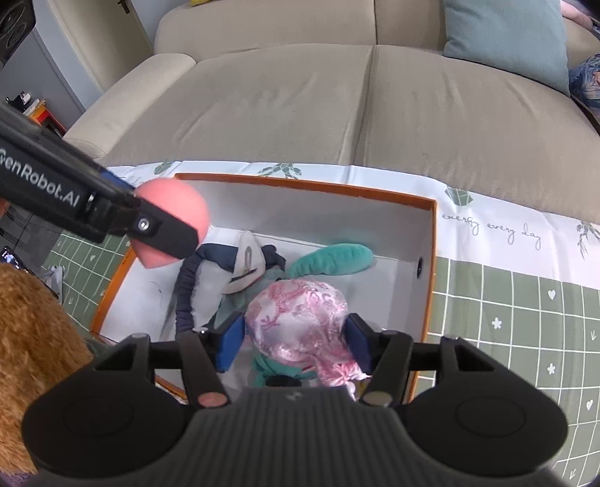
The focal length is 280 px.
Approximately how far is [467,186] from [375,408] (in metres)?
0.419

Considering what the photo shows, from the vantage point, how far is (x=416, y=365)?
0.091 meters

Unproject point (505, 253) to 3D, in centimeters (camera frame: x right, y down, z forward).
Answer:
(27.4, 0.2, 29.5)

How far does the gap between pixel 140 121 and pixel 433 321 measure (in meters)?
0.917

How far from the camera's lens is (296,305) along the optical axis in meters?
0.137

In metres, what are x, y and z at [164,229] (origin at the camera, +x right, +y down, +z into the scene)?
(-0.060, -0.010, 0.119)

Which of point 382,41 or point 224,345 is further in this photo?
point 382,41

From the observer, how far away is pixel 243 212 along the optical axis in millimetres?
334

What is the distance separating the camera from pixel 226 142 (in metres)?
0.510

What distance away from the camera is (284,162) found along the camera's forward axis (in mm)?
451

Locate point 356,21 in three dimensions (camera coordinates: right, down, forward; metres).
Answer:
(0.194, -0.752, 0.670)

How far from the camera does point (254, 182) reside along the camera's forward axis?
0.281 metres

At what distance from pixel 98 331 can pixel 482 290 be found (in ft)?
1.406

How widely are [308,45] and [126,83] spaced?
0.691 metres

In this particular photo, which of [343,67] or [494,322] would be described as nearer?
[494,322]

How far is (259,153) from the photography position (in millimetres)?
473

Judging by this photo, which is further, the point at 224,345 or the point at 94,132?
the point at 94,132

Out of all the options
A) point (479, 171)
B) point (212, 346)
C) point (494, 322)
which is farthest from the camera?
point (479, 171)

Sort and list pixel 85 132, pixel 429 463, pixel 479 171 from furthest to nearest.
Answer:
pixel 85 132 > pixel 479 171 > pixel 429 463

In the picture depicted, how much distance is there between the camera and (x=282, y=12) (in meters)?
0.706

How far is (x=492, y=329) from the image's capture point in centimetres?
25.7

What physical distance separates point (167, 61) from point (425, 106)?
39.46 inches

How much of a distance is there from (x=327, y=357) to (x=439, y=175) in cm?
37.0
